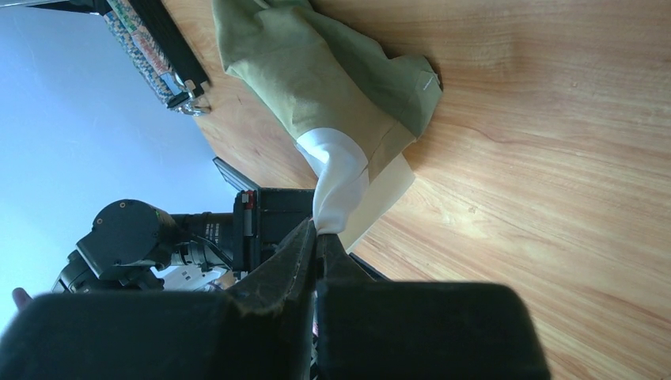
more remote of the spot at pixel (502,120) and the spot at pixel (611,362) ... the spot at pixel (611,362)
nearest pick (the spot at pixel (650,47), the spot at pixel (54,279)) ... the spot at pixel (650,47)
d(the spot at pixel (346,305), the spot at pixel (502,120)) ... 163 millimetres
